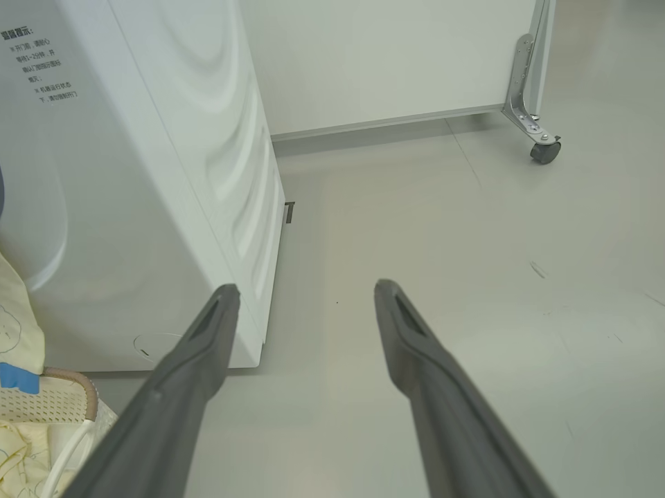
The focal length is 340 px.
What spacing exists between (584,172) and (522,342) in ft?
1.41

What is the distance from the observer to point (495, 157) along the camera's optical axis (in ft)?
2.55

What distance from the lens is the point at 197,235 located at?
31.8 centimetres

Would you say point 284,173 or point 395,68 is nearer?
point 395,68

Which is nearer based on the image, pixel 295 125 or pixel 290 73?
pixel 290 73

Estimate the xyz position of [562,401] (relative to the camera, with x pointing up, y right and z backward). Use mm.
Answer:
(-190, 285, -431)

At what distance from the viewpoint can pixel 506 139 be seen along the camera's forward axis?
81.5 cm

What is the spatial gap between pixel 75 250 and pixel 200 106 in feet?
0.63

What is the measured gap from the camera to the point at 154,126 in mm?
257

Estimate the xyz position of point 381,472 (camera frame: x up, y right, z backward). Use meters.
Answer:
(-0.263, 0.057, -0.398)

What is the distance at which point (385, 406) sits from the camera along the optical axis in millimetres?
450

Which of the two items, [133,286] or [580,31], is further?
[580,31]

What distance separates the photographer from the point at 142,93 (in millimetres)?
243

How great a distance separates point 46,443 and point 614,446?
0.73 metres

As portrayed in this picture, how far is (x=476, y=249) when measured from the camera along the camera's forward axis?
61.2 centimetres

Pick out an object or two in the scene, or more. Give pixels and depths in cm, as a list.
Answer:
- caster [544,149]: 71.0 cm
- white washing machine [141,172]: 24.6 cm

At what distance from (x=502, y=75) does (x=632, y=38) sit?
0.75 m

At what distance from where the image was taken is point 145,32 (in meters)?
0.25
